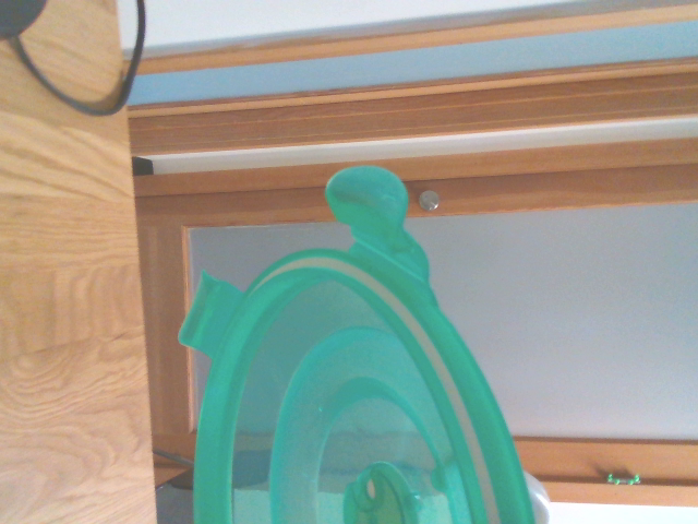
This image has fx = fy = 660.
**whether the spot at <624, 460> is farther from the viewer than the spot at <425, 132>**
yes

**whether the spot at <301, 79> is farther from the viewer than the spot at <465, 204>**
no

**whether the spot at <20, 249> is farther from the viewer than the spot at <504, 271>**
no

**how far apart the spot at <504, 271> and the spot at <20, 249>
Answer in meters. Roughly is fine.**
about 1.6 meters

